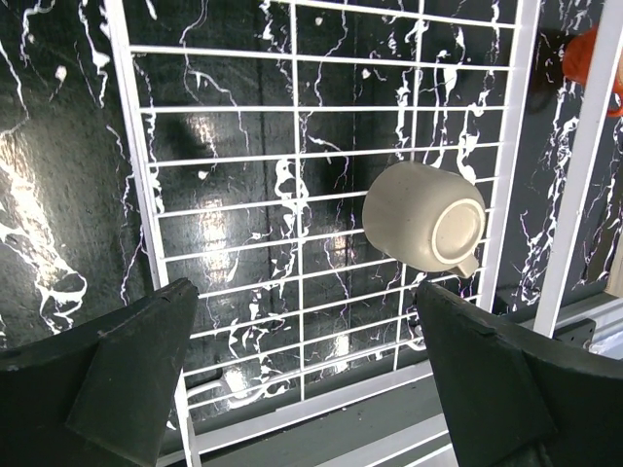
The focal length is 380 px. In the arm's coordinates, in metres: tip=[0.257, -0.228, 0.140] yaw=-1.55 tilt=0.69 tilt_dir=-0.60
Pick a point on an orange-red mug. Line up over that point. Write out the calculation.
Orange-red mug: at (578, 53)
Spot straight below the gripper: (227, 211)
Error right in the image ≈ 0.313 m
Error up in the image ≈ 0.119 m
Image right, in the arm's axes = (cos(yaw), sin(yaw)) = (cos(-1.55), sin(-1.55)) = (0.021, -1.000)
Image up, in the arm's axes = (-sin(yaw), cos(yaw)) = (1.000, 0.021)
Move = error right × image right + error up × image up = 0.313 × (0.021, -1.000) + 0.119 × (1.000, 0.021) = (0.126, -0.311) m
New position = tip + move = (0.257, -0.228) + (0.126, -0.311) = (0.383, -0.539) m
Length of the move = √(0.126² + (-0.311)²) = 0.336 m
Lined up before the move (within 0.02 m)? 0.336 ≥ 0.02, so no
